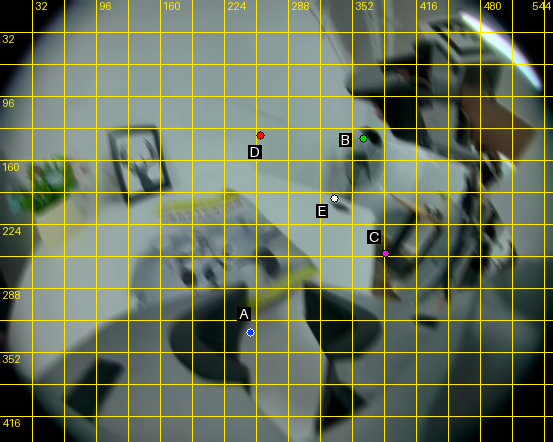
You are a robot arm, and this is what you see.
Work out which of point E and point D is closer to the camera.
point E

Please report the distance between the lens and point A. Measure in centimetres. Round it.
10

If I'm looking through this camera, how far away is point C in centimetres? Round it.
144

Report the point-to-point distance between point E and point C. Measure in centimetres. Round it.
167

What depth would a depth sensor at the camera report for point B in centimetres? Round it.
130

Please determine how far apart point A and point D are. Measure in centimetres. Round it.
76

